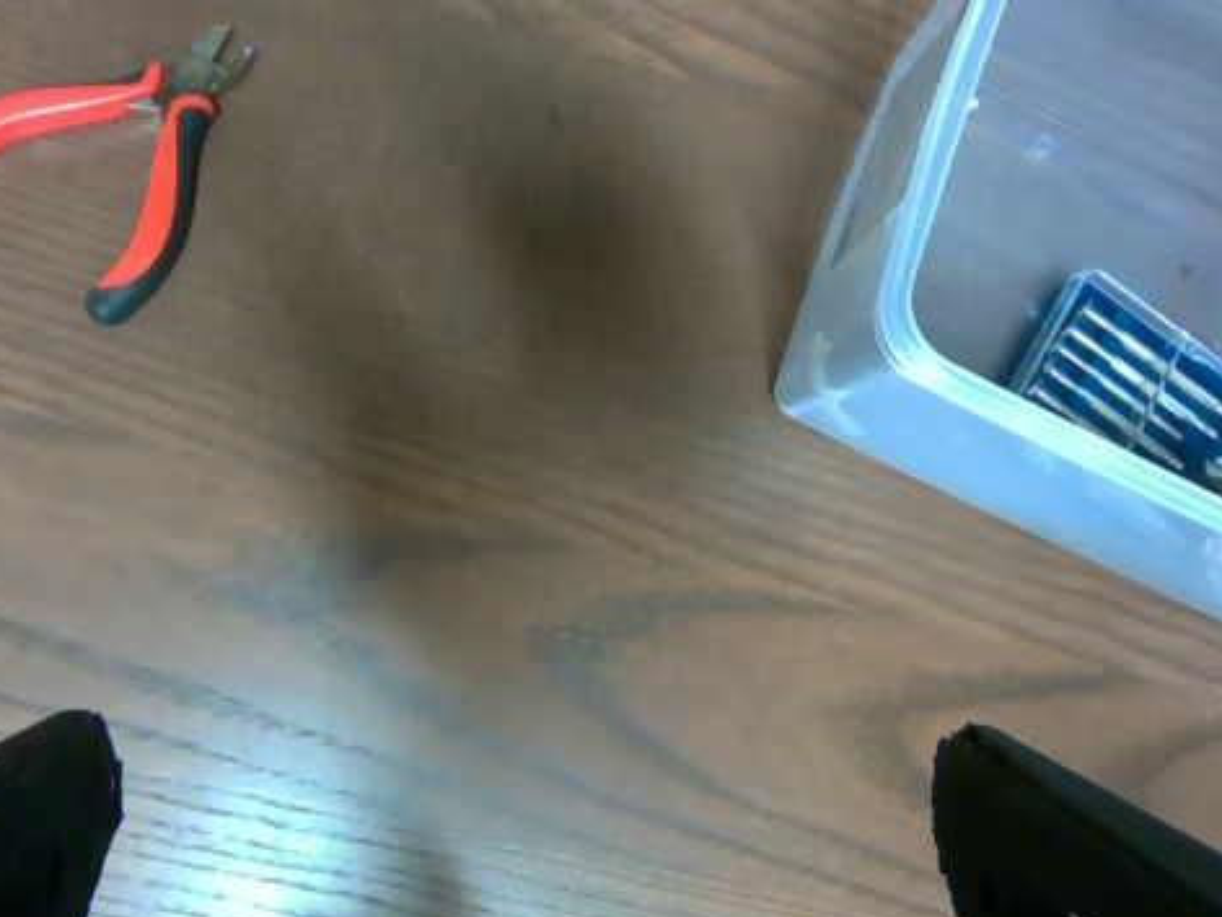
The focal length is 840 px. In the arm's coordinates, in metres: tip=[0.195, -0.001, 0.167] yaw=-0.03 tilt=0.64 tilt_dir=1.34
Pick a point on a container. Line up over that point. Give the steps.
Container: at (1106, 138)
Going straight down, the gripper lands at: (441, 663)
Gap right in the image ≈ 0.260 m
Gap up in the image ≈ 0.206 m
Image right, in the arm's axes = (cos(yaw), sin(yaw)) = (cos(-0.03), sin(-0.03)) = (1.000, -0.030)
Image up, in the arm's axes = (-sin(yaw), cos(yaw)) = (0.030, 1.000)
Move = gap right · image right + gap up · image up = 0.260 · (1.000, -0.030) + 0.206 · (0.030, 1.000) = (0.266, 0.198) m
Target = tip + move = (0.195, -0.001) + (0.266, 0.198) = (0.461, 0.197) m
Distance to move = √(0.266² + 0.198²) = 0.332 m
Lined up before moving (within 0.02 m)? 0.332 ≥ 0.02, so no
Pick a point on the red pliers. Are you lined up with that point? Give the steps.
Red pliers: at (24, 115)
Going straight down, the gripper lands at: (441, 663)
Gap right in the image ≈ -0.139 m
Gap up in the image ≈ 0.173 m
Image right, in the arm's axes = (cos(yaw), sin(yaw)) = (cos(-0.03), sin(-0.03)) = (1.000, -0.030)
Image up, in the arm's axes = (-sin(yaw), cos(yaw)) = (0.030, 1.000)
Move = gap right · image right + gap up · image up = -0.139 · (1.000, -0.030) + 0.173 · (0.030, 1.000) = (-0.134, 0.177) m
Target = tip + move = (0.195, -0.001) + (-0.134, 0.177) = (0.061, 0.176) m
Distance to move = √((-0.134)² + 0.177²) = 0.222 m
Lined up (within 0.02 m)? 0.222 ≥ 0.02, so no
